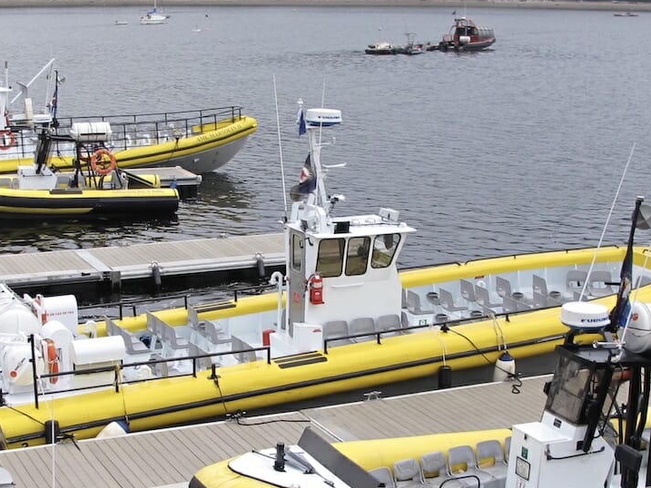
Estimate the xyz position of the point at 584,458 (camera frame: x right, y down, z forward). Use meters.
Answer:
(2.78, 2.30, 12.75)

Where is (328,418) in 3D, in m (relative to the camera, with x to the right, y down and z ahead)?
(0.04, 2.27, 15.56)

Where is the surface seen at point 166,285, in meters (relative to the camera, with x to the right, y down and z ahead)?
(-3.23, 0.84, 24.49)

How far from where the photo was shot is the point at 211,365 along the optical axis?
1648 cm

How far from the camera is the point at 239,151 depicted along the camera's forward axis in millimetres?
40880

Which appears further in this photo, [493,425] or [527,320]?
[527,320]

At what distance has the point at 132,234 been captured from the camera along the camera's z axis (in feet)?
98.8

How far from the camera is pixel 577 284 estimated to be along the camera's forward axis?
2044 cm

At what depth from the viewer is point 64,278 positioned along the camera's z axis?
23726mm

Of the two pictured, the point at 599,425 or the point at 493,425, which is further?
the point at 493,425

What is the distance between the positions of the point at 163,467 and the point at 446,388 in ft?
16.2

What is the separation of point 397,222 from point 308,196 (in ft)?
4.91

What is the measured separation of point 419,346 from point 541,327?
2079 millimetres

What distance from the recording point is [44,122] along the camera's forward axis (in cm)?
3524

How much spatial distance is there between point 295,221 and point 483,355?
3396 millimetres

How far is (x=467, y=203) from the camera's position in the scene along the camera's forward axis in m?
34.6

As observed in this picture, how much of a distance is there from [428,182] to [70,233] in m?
12.5

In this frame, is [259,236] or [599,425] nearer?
[599,425]

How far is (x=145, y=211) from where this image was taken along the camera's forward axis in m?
31.1

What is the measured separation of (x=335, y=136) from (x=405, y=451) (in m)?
35.0

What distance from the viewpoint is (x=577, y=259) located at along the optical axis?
20855 millimetres

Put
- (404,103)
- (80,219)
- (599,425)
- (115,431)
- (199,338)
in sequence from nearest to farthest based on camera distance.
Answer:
1. (599,425)
2. (115,431)
3. (199,338)
4. (80,219)
5. (404,103)

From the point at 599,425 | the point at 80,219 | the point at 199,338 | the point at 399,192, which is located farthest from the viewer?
the point at 399,192
